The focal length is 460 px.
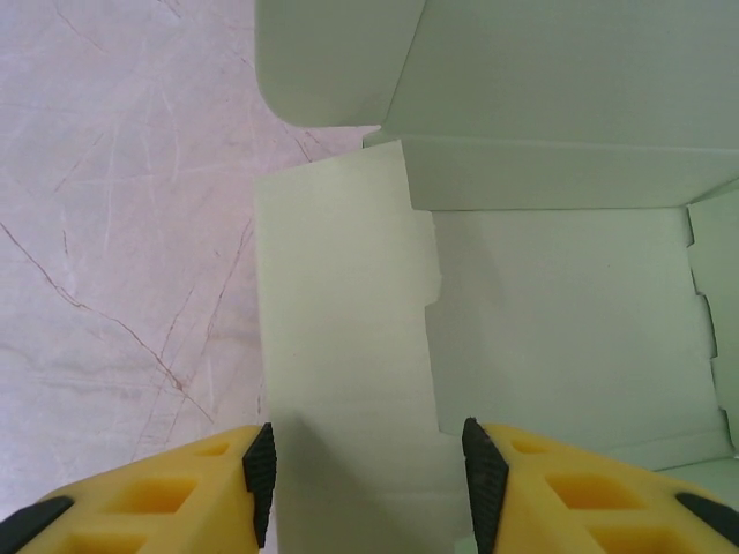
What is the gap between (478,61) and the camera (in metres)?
0.089

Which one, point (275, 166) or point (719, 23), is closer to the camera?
point (719, 23)

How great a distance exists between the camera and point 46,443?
0.120 metres

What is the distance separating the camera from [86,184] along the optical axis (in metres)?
0.132

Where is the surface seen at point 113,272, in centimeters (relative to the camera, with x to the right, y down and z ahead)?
(-7.2, -0.2, 13.0)

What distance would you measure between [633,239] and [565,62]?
0.360 ft

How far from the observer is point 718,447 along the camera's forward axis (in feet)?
0.564

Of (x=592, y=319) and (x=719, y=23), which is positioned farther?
(x=592, y=319)

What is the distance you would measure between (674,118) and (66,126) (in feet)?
0.554

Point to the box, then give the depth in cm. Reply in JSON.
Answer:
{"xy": [348, 347], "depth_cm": 9.7}

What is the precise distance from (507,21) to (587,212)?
112 millimetres

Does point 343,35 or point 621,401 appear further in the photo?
point 621,401

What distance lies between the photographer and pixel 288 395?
0.097m

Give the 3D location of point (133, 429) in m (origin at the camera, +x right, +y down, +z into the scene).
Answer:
(-0.064, 0.042, 0.125)

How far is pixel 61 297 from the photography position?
126mm

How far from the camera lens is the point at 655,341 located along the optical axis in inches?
6.74

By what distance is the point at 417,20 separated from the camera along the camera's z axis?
0.252 ft

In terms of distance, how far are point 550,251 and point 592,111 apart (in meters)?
0.066
